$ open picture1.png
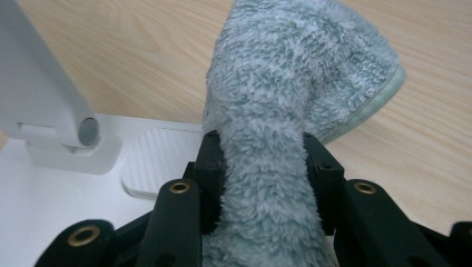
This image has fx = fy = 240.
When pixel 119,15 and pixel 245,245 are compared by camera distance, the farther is pixel 119,15.
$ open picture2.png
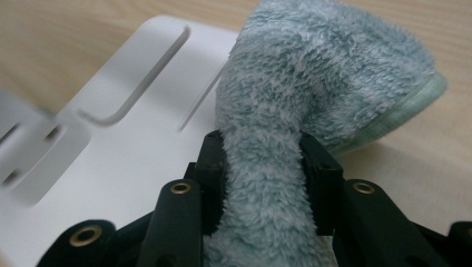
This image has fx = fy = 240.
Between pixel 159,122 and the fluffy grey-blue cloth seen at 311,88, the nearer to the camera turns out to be the fluffy grey-blue cloth seen at 311,88.
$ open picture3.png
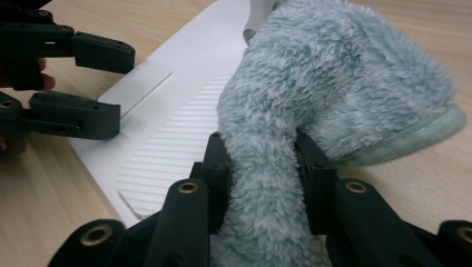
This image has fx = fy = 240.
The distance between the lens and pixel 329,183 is seven centimetres.
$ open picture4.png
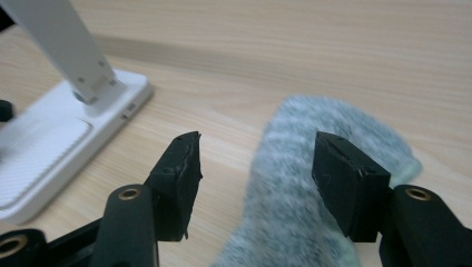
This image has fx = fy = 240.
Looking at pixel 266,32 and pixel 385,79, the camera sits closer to pixel 385,79.
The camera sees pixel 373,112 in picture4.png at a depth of twenty centimetres.
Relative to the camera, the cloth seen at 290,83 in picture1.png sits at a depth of eight centimetres.
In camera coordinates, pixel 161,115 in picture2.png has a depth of fifteen centimetres.
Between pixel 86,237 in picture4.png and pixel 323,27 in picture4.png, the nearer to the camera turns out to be pixel 86,237 in picture4.png.
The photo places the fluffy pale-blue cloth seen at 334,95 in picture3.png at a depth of eight centimetres.
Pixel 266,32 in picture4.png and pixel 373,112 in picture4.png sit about sixteen centimetres from each other.
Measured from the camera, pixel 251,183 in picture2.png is seven centimetres away.
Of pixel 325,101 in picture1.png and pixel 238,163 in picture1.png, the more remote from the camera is pixel 325,101 in picture1.png.
